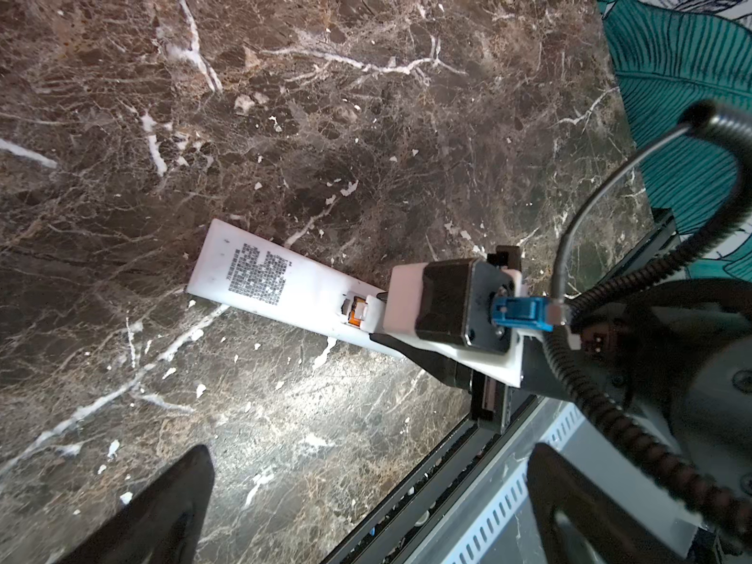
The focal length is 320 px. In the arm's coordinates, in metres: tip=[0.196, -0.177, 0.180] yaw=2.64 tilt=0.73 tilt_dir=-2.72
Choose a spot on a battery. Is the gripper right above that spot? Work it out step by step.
Battery: at (354, 318)
Where the gripper would land: (256, 371)
Offset right in the picture ≈ 0.067 m
Offset up in the picture ≈ 0.037 m
Picture right, in the arm's axes = (cos(yaw), sin(yaw)) = (cos(2.64), sin(2.64)) = (-0.877, 0.481)
Picture up, in the arm's axes = (-sin(yaw), cos(yaw)) = (-0.481, -0.877)
Move = offset right * picture right + offset up * picture up = 0.067 * (-0.877, 0.481) + 0.037 * (-0.481, -0.877) = (-0.077, 0.000) m
Target = tip + move = (0.196, -0.177) + (-0.077, 0.000) = (0.119, -0.177) m
Distance to move = sqrt((-0.077)^2 + 0.000^2) = 0.077 m
Lined up (within 0.02 m)? 0.077 >= 0.02, so no
